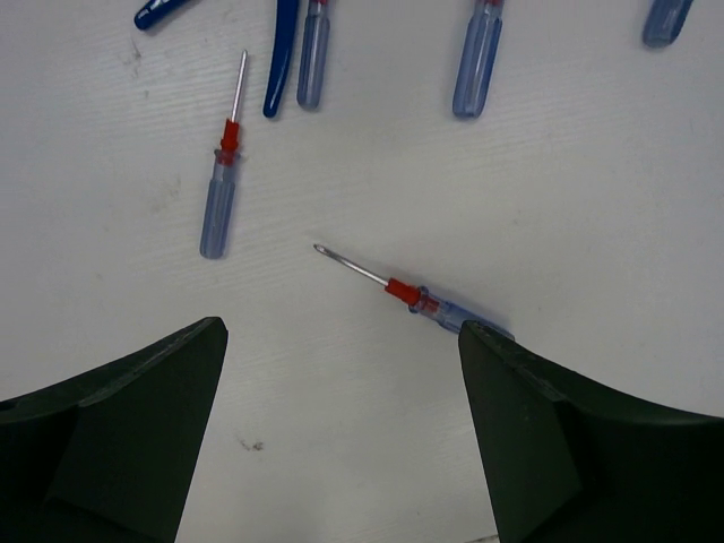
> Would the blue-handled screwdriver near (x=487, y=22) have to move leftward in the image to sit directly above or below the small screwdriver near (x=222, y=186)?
Yes
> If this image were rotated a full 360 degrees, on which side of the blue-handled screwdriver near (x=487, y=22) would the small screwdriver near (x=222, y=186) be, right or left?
Left
